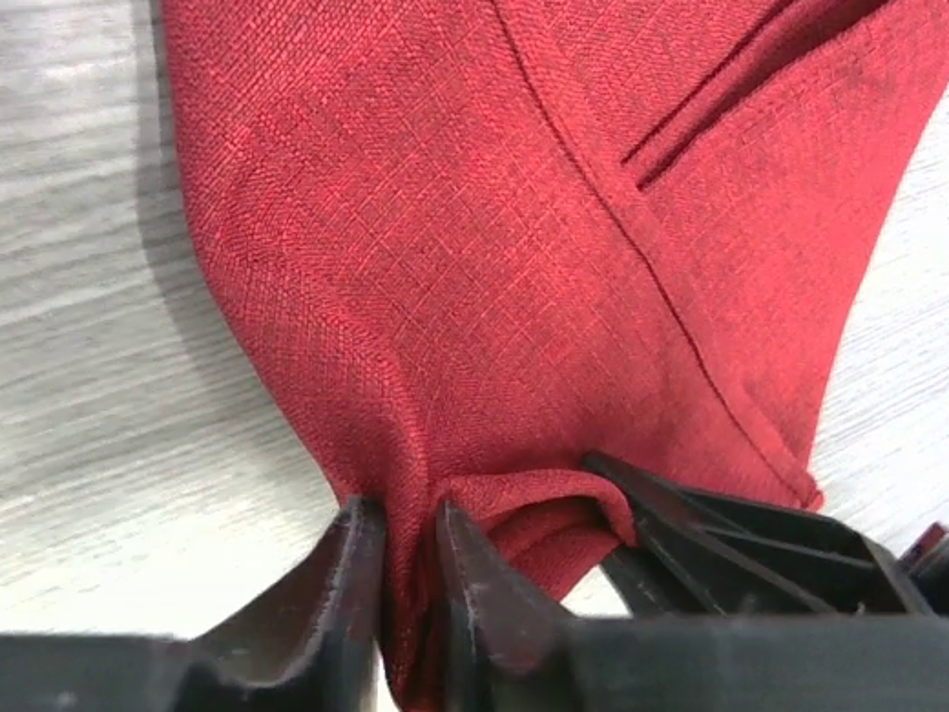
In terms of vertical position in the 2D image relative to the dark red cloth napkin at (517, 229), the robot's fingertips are further down.
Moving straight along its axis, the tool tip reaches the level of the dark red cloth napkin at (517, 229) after 6.6 cm.
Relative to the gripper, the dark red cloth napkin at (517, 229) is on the right.
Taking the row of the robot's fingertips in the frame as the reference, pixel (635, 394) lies above it.
